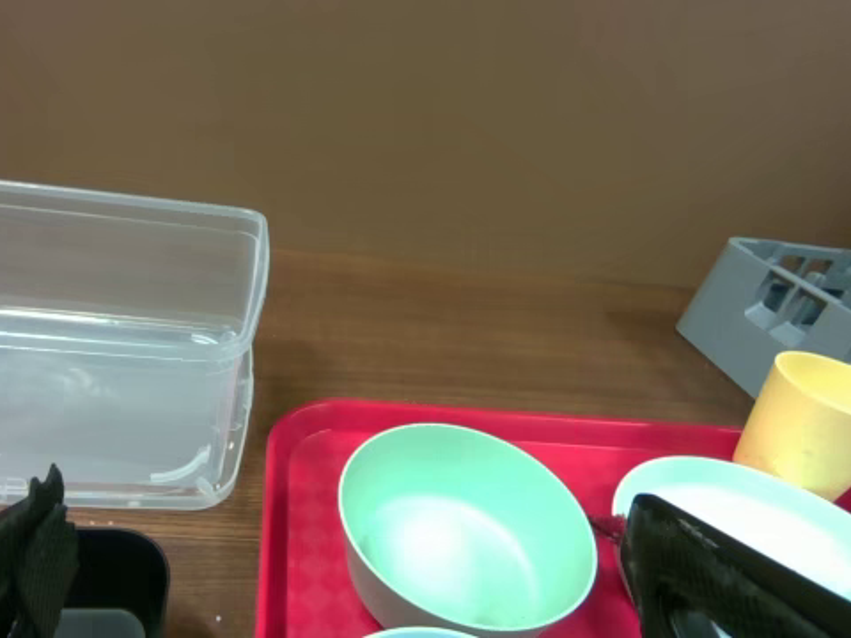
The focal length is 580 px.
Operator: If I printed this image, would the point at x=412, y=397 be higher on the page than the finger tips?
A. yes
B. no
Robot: A. yes
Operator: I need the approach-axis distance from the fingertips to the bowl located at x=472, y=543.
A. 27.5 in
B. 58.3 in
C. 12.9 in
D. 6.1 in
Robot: D. 6.1 in
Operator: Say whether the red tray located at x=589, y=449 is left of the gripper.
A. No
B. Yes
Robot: A. No
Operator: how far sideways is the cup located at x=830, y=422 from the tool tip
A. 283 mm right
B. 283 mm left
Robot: A. 283 mm right
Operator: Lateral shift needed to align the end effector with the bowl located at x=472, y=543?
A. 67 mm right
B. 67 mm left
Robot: A. 67 mm right
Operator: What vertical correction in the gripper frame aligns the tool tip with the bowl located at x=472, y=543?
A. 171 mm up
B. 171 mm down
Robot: B. 171 mm down
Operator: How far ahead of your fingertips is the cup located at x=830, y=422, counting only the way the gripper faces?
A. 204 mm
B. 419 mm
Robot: A. 204 mm
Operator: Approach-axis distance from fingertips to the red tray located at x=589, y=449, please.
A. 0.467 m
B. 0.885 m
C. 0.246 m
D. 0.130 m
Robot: C. 0.246 m
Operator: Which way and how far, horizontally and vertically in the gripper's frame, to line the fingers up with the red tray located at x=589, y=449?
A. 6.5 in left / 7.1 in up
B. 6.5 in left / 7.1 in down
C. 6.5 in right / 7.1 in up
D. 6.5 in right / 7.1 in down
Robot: D. 6.5 in right / 7.1 in down
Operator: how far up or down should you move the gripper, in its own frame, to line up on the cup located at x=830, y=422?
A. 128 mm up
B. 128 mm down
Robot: B. 128 mm down
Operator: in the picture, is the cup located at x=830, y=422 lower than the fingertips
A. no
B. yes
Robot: A. no
